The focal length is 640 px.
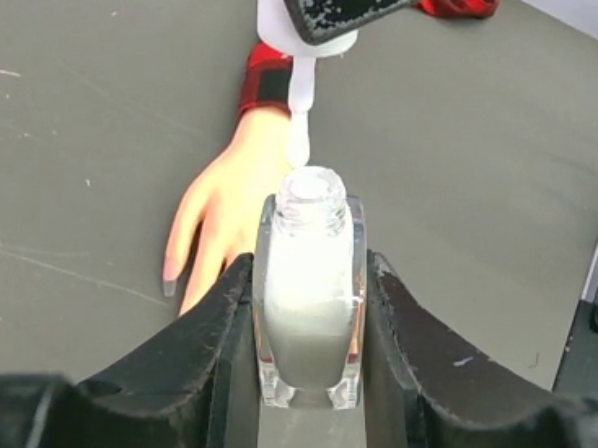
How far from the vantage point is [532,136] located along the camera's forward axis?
1.956ft

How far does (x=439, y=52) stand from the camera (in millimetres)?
633

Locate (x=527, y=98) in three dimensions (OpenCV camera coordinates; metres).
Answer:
(0.227, -0.125, 0.622)

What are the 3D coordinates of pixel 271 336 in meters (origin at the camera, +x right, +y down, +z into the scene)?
(-0.005, 0.020, 0.114)

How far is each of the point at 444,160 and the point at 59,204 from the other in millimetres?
320

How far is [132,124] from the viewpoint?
1.699ft

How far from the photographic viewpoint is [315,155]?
1.757 feet

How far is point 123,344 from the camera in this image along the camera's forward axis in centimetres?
42.6

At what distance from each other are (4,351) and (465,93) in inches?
17.77

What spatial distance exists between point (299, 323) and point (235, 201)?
1.149ft

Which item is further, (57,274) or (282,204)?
(57,274)

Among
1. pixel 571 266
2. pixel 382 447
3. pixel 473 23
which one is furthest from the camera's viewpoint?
pixel 473 23

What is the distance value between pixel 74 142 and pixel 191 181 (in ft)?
0.320

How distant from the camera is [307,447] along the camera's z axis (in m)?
0.415

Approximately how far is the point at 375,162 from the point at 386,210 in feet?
0.159

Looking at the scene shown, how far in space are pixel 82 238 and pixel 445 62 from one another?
1.264 feet

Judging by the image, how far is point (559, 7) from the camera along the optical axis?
0.739 metres

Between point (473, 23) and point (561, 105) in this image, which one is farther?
point (473, 23)

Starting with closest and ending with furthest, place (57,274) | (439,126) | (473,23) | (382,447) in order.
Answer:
(382,447) → (57,274) → (439,126) → (473,23)

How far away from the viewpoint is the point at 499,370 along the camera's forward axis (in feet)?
0.276

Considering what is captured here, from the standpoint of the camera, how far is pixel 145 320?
1.434ft

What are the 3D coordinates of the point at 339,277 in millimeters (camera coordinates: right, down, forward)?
(7, 9, 112)

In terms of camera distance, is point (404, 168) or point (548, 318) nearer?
point (548, 318)
